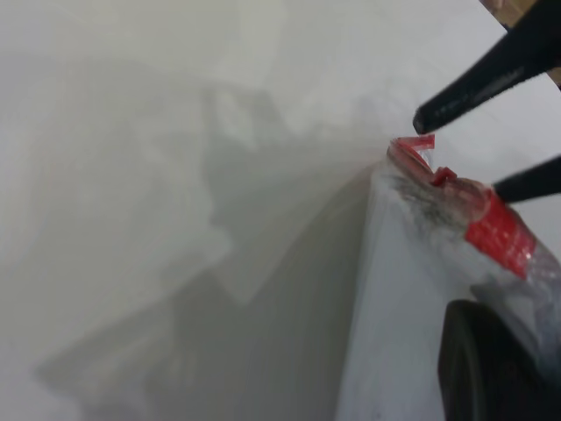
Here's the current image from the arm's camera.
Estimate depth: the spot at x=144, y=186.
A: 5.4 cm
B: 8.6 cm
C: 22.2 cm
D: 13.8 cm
C
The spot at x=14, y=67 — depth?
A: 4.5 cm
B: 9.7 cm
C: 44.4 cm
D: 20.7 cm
D
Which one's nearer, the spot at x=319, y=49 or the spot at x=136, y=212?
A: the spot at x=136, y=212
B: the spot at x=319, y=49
A
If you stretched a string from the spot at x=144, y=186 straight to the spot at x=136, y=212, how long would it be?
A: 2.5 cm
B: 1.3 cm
B
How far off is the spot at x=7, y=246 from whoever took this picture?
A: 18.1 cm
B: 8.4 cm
A
